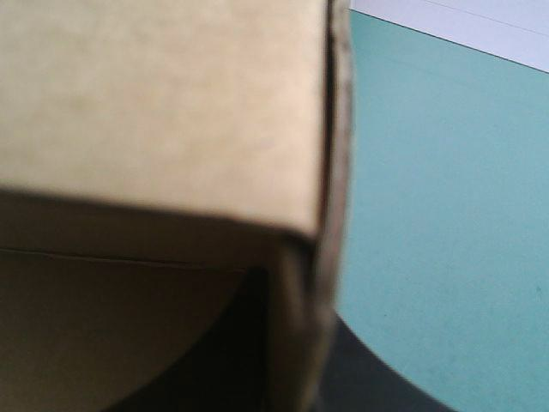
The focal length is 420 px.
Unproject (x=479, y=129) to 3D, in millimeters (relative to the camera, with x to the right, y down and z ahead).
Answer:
(151, -42, 314)

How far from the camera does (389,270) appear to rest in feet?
0.784

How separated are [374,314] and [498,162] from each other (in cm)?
15.0

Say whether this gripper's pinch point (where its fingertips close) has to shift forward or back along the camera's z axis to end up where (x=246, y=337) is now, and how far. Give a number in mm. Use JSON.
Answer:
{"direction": "back", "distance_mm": 41}

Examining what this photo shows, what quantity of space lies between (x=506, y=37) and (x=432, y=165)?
18.9 cm

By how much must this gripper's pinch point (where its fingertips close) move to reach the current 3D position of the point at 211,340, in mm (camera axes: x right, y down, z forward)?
(-13, -3, -41)

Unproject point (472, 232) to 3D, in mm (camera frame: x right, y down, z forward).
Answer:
(121, 28, 259)

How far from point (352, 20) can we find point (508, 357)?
0.969 feet

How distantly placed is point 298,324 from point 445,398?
15.5 centimetres

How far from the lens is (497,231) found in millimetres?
261

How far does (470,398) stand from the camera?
0.203 m

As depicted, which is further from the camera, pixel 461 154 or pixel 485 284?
pixel 461 154

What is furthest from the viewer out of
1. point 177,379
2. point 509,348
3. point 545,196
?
point 545,196

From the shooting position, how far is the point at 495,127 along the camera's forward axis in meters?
0.316

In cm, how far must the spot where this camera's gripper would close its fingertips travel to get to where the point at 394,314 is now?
12.4

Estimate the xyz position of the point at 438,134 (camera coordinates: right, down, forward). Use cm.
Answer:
(11.9, -3.7, 30.7)

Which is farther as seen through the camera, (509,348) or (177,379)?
(509,348)

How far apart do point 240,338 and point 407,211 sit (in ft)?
0.668

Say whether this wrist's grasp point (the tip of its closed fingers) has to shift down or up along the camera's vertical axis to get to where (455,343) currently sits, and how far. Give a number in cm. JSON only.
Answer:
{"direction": "down", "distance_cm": 4.8}

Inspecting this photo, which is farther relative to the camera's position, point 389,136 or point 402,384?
point 389,136

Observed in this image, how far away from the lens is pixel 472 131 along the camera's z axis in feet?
1.021

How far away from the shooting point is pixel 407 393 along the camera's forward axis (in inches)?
2.53

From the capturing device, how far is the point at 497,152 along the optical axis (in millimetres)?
301

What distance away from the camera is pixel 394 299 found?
229 mm

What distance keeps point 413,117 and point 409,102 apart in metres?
0.016

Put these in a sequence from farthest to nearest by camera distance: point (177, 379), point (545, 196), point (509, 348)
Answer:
point (545, 196) > point (509, 348) > point (177, 379)

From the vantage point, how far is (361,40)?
368 millimetres
